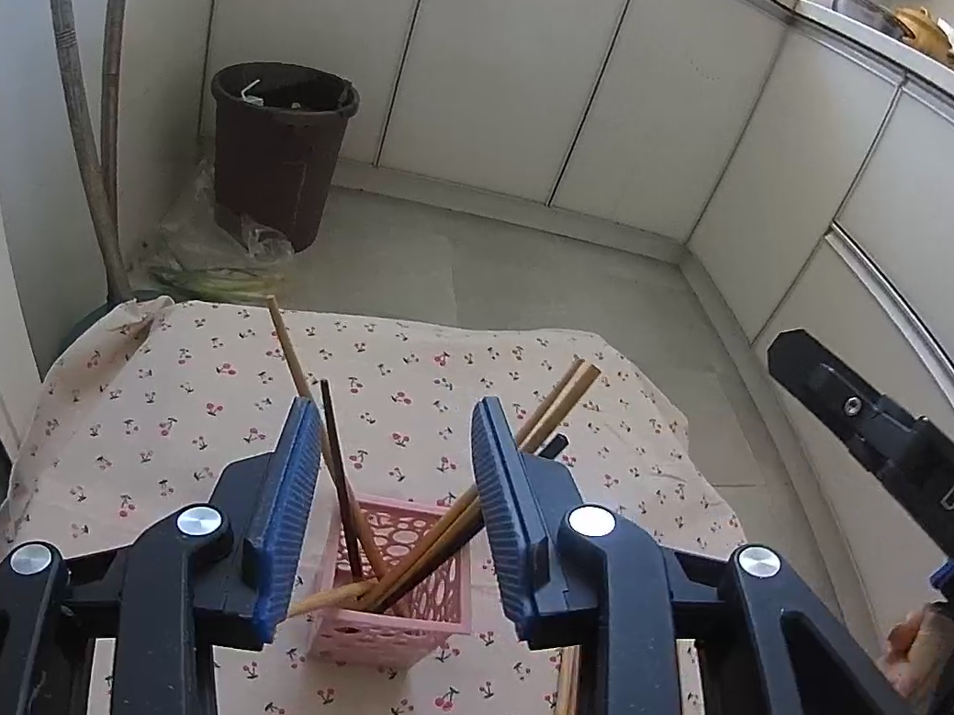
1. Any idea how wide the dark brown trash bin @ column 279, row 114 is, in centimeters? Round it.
21
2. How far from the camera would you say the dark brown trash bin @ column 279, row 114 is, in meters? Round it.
0.84
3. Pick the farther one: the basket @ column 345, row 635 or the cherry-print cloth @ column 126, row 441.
cherry-print cloth
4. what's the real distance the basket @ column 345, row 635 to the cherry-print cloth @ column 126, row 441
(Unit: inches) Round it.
9
